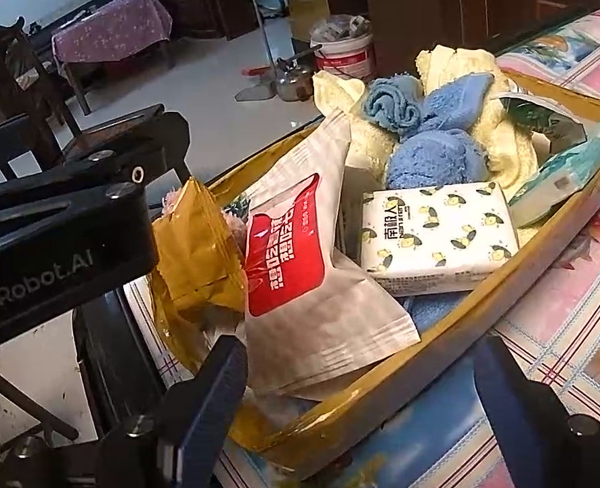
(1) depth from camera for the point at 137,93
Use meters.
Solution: roughly 3.05 meters
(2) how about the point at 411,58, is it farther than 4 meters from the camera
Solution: no
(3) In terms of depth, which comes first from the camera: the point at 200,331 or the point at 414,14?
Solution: the point at 200,331
